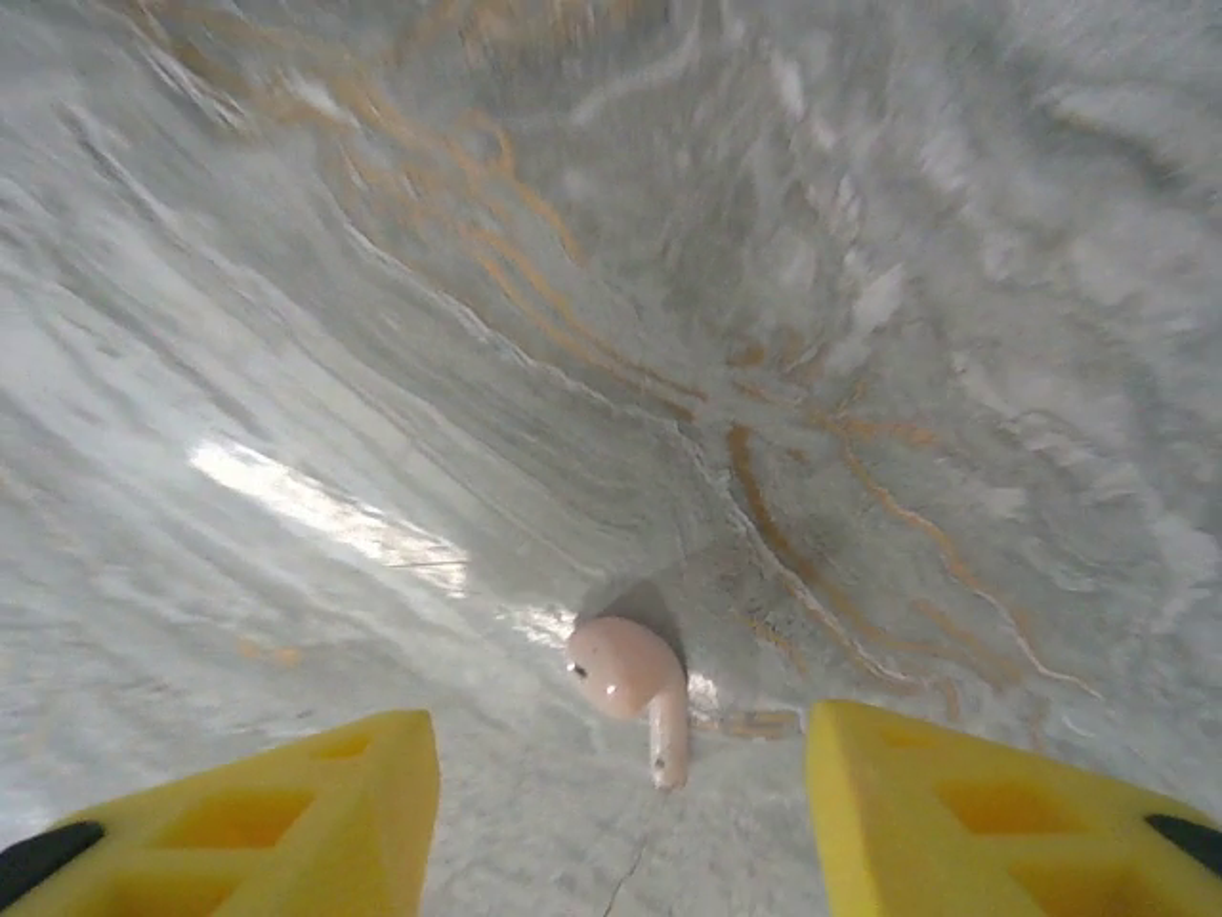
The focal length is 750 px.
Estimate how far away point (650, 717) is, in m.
0.123
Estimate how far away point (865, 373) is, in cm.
10.9
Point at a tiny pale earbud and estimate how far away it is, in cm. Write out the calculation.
Position in the image: (625, 669)
Edge pixels: (615, 717), (681, 664)
Size in the image = sqrt((681 - 615)**2 + (717 - 664)**2) = 85 px
Actual size ~ 1.3 cm
Depth = focal length * actual size / size in the image = 750 * 1.3 / 85 = 11.5 cm
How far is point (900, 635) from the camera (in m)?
0.118
